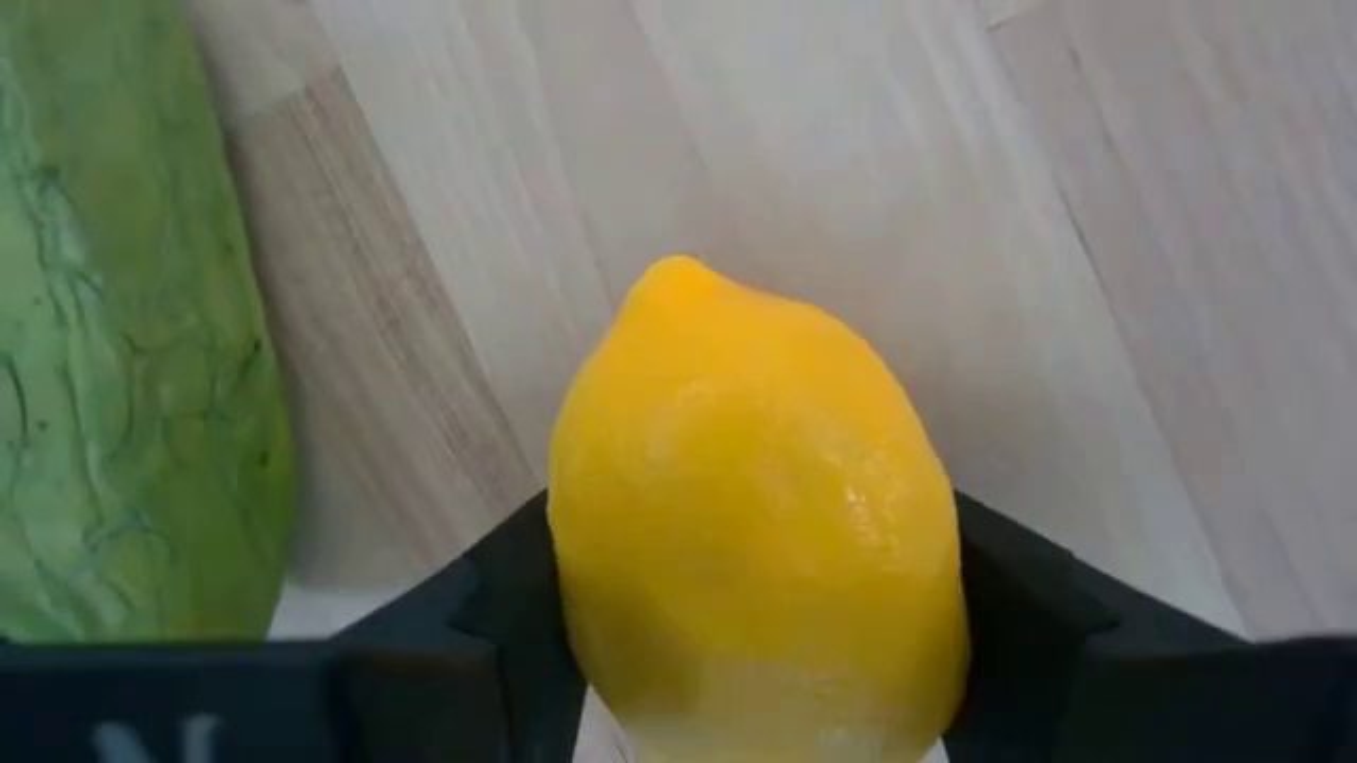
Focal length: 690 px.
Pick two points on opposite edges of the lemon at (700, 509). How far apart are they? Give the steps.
Physical size ≈ 4.5 cm
Edge pixels: (548, 509), (955, 509)
Size in the image = 955 − 548 = 407 px
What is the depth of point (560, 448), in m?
0.08
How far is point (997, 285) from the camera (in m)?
0.10
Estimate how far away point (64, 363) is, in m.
0.09
